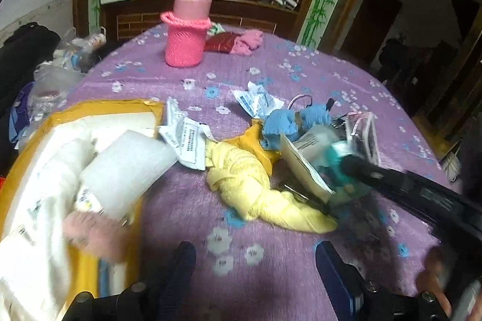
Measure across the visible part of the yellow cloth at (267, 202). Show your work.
Real size: about 12.7 cm
Endpoints: (207, 152), (303, 232)
Size in pixels = sqrt((303 - 207)^2 + (232 - 152)^2) = 125 px
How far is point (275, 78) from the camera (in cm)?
39.1
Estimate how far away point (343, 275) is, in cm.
8.2
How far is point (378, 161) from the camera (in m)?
0.256
